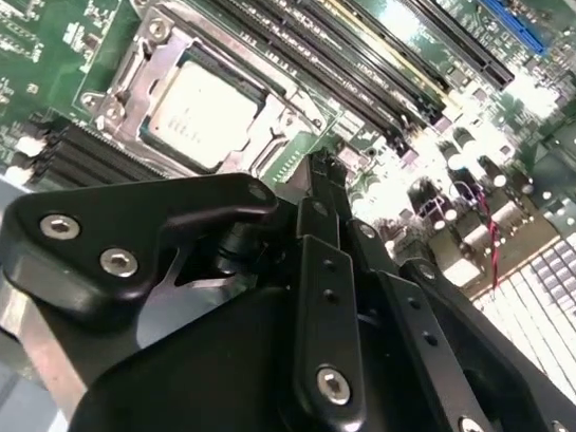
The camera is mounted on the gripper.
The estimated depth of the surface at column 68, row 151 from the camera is 21.0 cm.
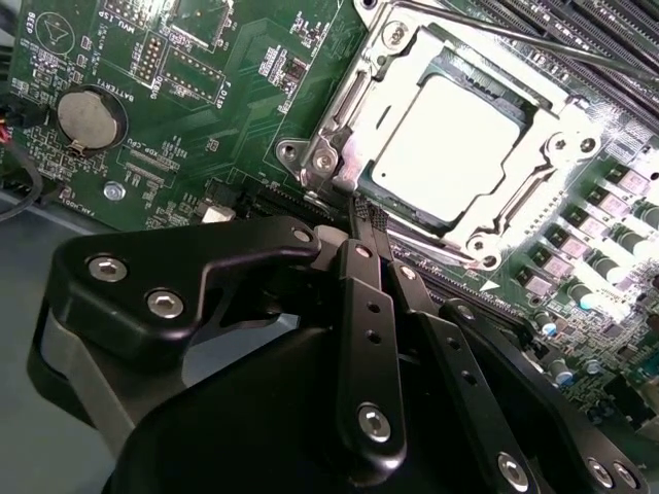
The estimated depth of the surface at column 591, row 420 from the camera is 21.1 cm.
